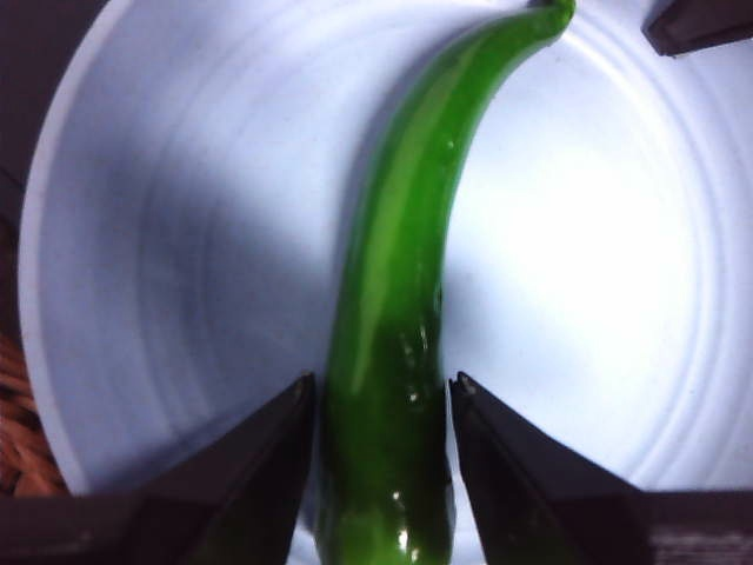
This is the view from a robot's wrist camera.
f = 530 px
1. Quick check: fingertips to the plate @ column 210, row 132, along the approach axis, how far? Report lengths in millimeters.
About 44 millimeters along the axis.
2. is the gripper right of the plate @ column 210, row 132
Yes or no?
Yes
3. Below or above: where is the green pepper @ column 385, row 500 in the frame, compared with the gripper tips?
In the frame, the green pepper @ column 385, row 500 is below the gripper tips.
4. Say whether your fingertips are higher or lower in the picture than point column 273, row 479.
The fingertips are higher in the picture.
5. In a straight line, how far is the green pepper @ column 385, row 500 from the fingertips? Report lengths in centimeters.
I estimate 2.0 centimeters.
